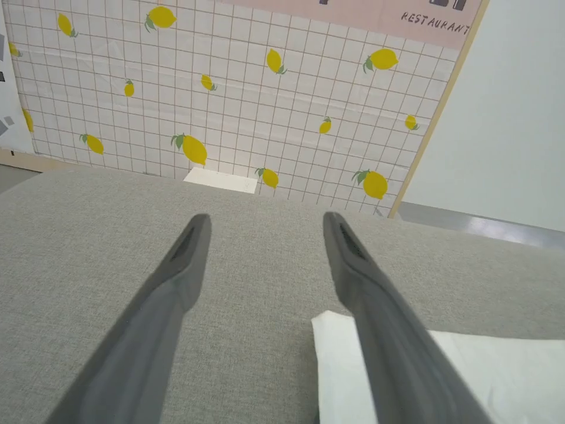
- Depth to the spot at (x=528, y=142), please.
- ~106.7 centimeters
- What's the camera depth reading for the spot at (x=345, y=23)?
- ~72.9 centimeters
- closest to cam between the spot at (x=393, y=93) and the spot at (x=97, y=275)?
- the spot at (x=97, y=275)
